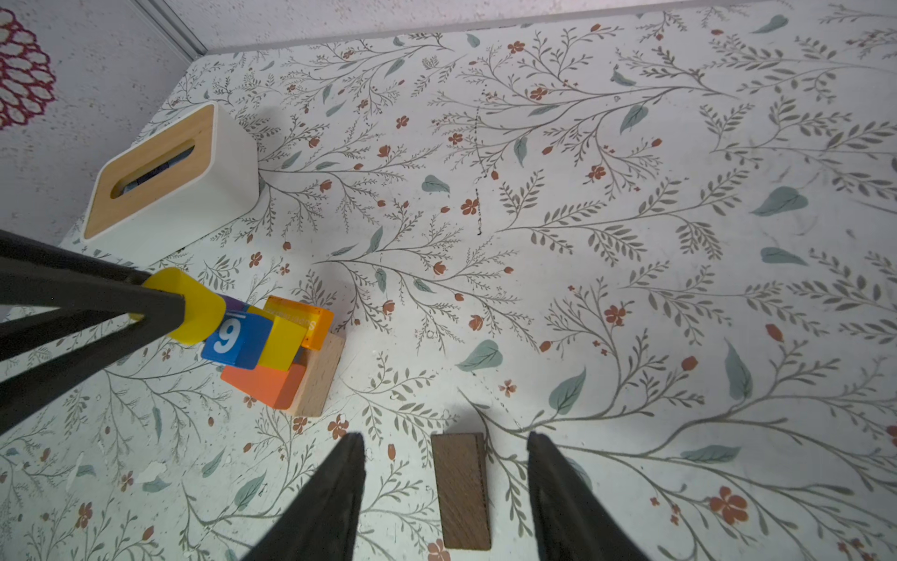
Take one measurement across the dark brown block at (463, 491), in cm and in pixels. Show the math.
Real size ≈ 3.1 cm
Endpoints: (437, 493), (486, 490)
Apparent size = sqrt((486 - 437)^2 + (493 - 490)^2) = 49 px
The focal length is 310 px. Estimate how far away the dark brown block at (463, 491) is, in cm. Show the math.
Distance from the camera = focal length * real size / apparent size = 310 * 3.1 / 49 = 19.6 cm
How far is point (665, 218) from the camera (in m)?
0.230
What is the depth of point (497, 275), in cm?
25.1
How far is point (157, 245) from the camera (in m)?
0.361
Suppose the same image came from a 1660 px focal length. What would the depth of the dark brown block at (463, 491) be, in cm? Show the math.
Distance from the camera = focal length * real size / apparent size = 1660 * 3.1 / 49 = 105.0 cm
